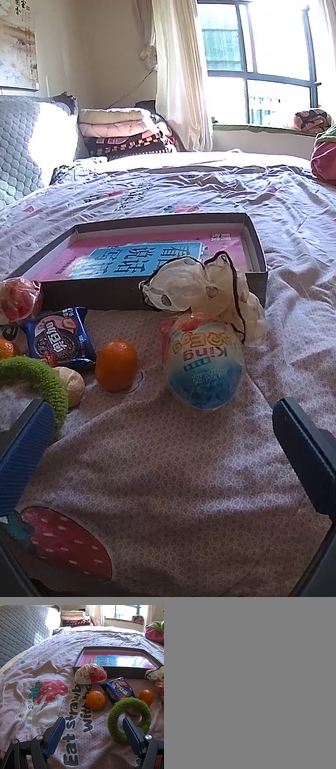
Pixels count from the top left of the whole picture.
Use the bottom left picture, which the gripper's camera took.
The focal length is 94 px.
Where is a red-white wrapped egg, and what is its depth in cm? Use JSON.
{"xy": [90, 676], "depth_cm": 20.0}
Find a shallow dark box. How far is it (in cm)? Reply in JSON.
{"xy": [126, 673], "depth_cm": 24.6}
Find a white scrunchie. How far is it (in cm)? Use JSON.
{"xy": [163, 674], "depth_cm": 17.2}
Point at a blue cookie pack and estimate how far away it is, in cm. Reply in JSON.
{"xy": [119, 690], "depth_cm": 19.3}
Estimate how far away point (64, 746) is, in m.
0.13
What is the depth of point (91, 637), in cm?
64.4
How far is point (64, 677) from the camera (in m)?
0.26
